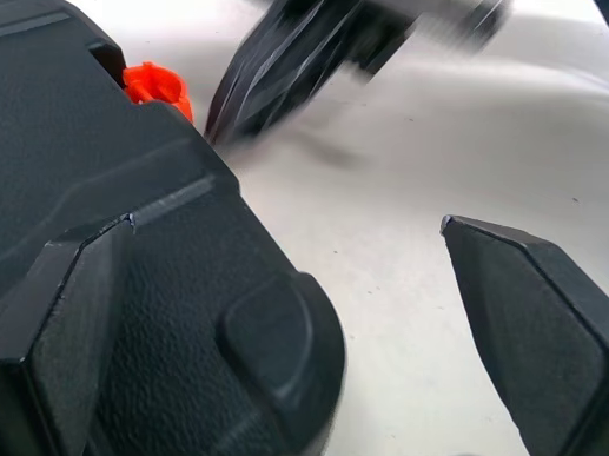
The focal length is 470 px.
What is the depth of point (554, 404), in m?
0.069
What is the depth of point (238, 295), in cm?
11.1
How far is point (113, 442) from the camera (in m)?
0.089
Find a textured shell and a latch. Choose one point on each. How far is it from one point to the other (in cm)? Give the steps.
Textured shell: at (6, 147), depth ≈ 13.7 cm
Latch: at (157, 85), depth ≈ 16.5 cm
Gap in the image plane ≈ 4.7 cm
Depth gap = 16.5 - 13.7 = 2.8 cm
Total distance = √(gap in the image plane² + depth gap²) = √(4.7² + 2.8²) = 5.5 cm
